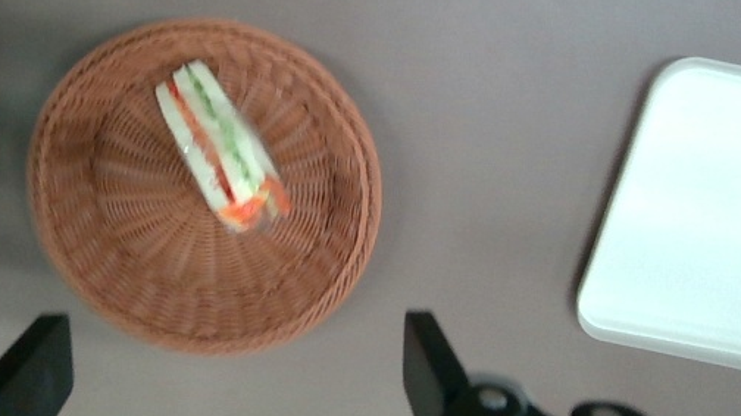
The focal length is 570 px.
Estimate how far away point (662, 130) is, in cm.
49.5
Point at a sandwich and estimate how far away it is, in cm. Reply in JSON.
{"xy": [222, 147], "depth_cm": 41.2}
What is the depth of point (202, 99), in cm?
44.4
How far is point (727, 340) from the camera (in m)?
0.543
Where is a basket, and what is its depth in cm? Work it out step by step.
Pixel: (102, 256)
Edge pixels: (31, 187), (381, 187)
Size in pixels = 381 − 31 = 350 px
Real size ≈ 28.8 cm
Distance = focal length × real size ÷ size in pixels = 570 × 28.8 ÷ 350 = 46.9 cm
